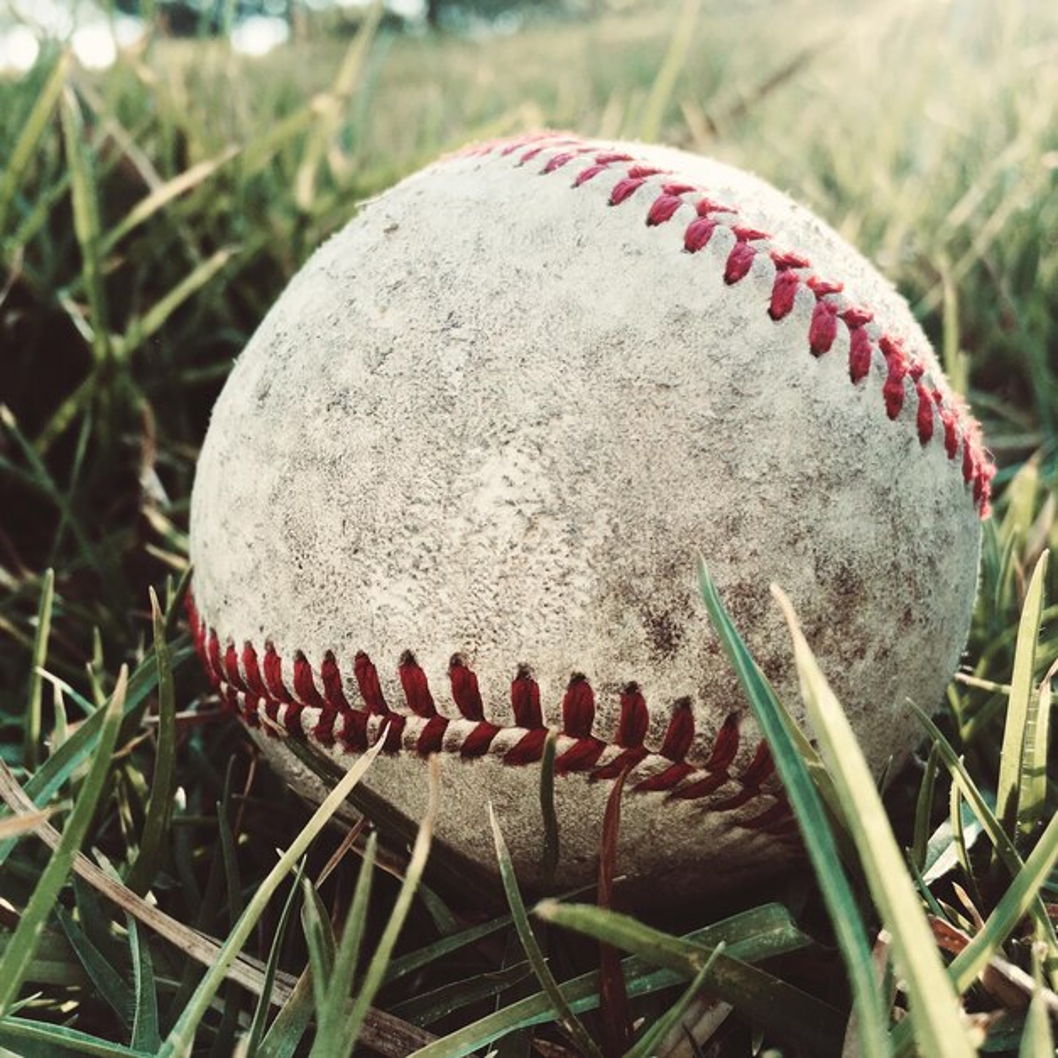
(1) Estimate the worn baseball seen at (583,506)'s real width, not how big it looks in the image. Use cm.
Solution: About 7 centimeters across.
(2) Order the worn baseball seen at (583,506) and the green grass blade seen at (807,825) by distance to the camera: which is closest?
Solution: Pretty sure it's the green grass blade.
(3) Estimate the camera's range to the blade of grass over ball seen at (257,906). Use cm.
Solution: That's 14 centimeters.
